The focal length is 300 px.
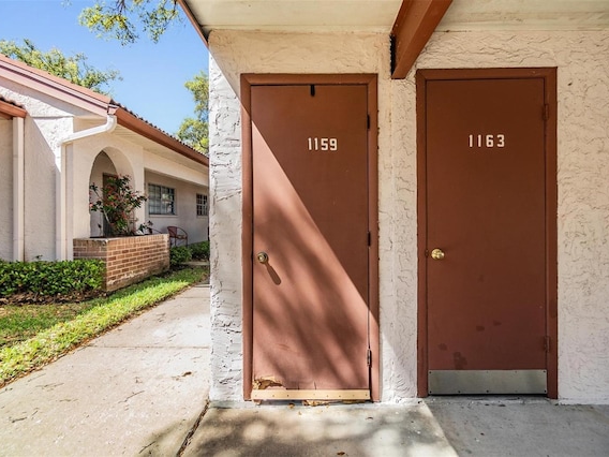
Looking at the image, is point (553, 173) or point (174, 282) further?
point (174, 282)

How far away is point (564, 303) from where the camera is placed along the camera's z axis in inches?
92.5

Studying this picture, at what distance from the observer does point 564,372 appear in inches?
92.6

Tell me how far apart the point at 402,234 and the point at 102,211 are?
623 cm

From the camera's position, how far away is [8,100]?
5.24m

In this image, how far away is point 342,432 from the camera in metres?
2.09

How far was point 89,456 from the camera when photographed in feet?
6.31

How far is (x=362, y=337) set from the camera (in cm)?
240

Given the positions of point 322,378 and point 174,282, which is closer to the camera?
point 322,378

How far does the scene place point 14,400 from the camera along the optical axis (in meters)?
2.47

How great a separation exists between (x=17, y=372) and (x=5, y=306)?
9.28 feet

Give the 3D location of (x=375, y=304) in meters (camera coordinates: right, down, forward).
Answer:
(0.57, 0.61, 2.39)

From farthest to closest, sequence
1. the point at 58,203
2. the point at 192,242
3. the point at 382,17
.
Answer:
the point at 192,242 → the point at 58,203 → the point at 382,17

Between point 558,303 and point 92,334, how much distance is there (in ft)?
15.9

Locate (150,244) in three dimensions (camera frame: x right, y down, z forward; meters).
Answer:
(-3.54, 0.36, 7.04)

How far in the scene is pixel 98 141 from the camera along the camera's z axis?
585 cm

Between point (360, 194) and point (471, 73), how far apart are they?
4.33ft

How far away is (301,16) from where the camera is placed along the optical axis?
88.7 inches

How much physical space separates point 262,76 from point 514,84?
2.03 meters

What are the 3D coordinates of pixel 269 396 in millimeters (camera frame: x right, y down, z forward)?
(-274, 1336, 2396)

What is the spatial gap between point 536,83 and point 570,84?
267mm

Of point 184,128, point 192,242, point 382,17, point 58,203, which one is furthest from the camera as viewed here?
point 184,128
